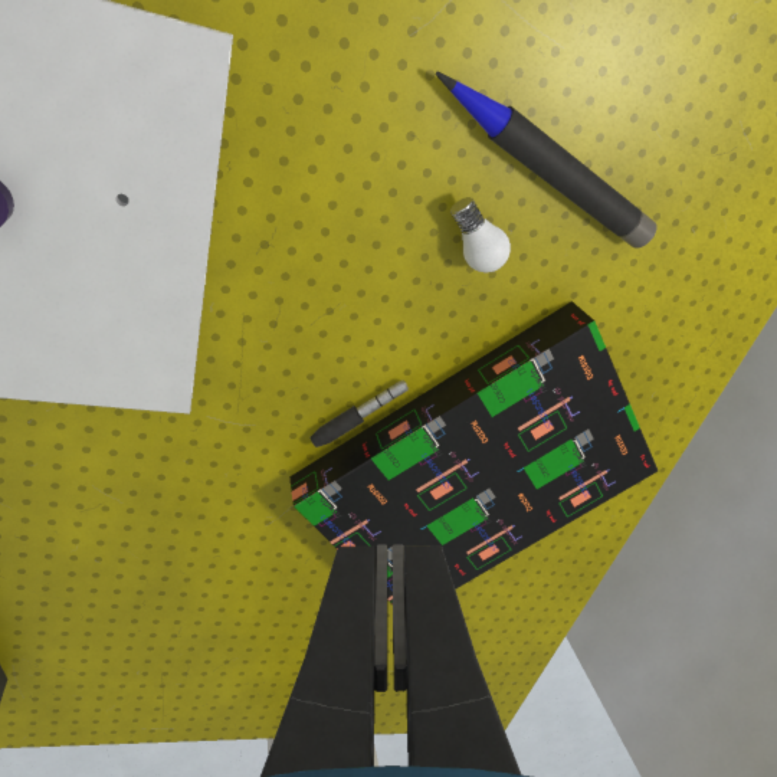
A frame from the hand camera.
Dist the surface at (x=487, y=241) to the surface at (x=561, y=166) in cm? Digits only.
5
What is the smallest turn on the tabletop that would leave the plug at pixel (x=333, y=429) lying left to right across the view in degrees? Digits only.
30
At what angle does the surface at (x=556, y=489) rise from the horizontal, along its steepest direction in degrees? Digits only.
0
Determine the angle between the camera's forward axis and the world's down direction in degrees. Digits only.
34
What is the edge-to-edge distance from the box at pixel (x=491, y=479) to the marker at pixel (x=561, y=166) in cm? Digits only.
4
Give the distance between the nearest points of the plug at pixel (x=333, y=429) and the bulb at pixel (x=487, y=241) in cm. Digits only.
7
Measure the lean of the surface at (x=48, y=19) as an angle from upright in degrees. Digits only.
90
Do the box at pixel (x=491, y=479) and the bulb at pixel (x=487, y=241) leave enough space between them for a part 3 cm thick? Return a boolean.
True
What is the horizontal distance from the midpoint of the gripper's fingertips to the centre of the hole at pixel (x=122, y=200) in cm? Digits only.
7
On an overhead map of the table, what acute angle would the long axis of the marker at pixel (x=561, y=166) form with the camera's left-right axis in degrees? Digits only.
34
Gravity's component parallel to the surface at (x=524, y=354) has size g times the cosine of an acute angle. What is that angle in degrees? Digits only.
1
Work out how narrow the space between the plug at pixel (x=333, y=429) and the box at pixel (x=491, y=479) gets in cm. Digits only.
1
